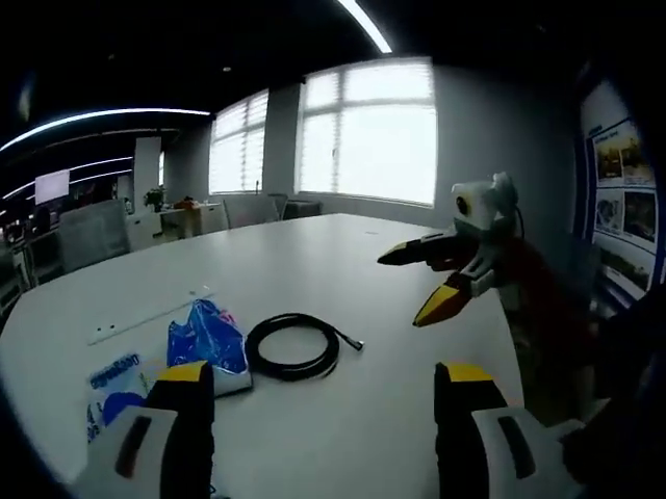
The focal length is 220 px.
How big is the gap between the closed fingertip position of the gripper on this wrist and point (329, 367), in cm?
15.8

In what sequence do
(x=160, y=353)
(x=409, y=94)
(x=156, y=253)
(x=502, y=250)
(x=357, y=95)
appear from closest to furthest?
(x=502, y=250)
(x=160, y=353)
(x=156, y=253)
(x=409, y=94)
(x=357, y=95)

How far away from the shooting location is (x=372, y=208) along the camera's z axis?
2.321 m

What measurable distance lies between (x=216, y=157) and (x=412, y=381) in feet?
16.378

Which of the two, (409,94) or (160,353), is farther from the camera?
(409,94)

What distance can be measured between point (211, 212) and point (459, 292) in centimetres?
363.2

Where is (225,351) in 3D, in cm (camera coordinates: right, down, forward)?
(-12.2, 10.3, 22.3)

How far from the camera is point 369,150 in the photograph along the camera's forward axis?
219.7 cm

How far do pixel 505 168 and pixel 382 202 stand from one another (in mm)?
1364

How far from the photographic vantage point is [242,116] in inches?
125.31

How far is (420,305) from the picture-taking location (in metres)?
0.428

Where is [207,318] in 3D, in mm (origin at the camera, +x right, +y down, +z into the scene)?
(-161, 72, 252)

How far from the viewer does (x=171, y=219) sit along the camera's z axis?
2.792 metres

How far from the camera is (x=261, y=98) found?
9.329 feet

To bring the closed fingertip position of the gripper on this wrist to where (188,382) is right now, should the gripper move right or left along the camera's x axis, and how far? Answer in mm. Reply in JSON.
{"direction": "left", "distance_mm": 55}

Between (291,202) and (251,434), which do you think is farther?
(291,202)

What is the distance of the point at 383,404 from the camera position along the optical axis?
20.3 centimetres

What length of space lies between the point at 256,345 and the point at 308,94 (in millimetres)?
3280

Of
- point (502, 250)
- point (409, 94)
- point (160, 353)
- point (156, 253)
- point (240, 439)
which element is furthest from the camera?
point (409, 94)

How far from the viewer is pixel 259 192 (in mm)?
3255

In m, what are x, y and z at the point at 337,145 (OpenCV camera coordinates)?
(0.095, -1.433, 2.387)

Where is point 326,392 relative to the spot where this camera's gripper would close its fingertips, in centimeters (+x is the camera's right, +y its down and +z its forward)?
(-0.2, 9.6, 9.6)

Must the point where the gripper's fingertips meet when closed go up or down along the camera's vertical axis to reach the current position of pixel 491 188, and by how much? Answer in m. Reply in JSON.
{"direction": "up", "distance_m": 0.134}

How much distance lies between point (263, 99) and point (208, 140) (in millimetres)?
1856

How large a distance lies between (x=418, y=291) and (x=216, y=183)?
15.262 ft

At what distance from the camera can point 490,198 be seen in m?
0.188
